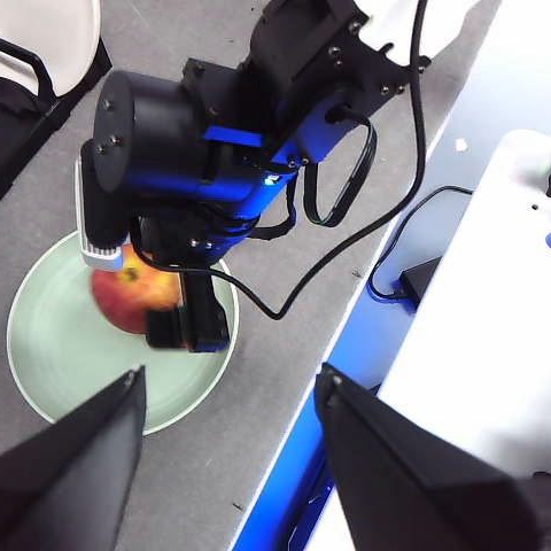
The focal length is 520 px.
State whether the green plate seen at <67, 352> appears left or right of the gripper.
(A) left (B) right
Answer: A
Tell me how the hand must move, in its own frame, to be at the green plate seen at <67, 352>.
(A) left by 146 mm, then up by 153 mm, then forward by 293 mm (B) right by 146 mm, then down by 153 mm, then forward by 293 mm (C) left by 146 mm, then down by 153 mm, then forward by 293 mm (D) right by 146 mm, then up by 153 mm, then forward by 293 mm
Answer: C
